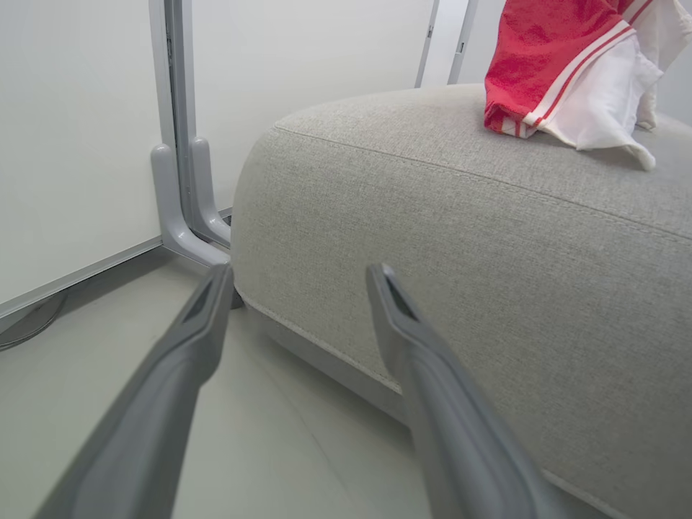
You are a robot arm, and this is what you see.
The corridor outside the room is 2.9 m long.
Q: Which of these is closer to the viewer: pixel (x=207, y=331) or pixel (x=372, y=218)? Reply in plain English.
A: Pixel (x=207, y=331) is closer to the camera.
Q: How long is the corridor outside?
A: The corridor outside is 2.9 m long.
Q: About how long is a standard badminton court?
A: A standard badminton court is about 13.4 m long.
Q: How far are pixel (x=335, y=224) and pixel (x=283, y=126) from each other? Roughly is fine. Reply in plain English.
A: Just about 13 cm.
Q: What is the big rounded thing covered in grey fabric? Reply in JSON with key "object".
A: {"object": "upholstered seat"}
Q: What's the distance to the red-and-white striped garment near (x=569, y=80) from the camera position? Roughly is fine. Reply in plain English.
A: Close to 31 cm.
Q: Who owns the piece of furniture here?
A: I can't tell from the photo who owns it.
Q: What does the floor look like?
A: It is a smooth, plain, light grey floor.
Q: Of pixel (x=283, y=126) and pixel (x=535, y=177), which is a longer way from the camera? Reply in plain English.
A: Looks like pixel (x=283, y=126).
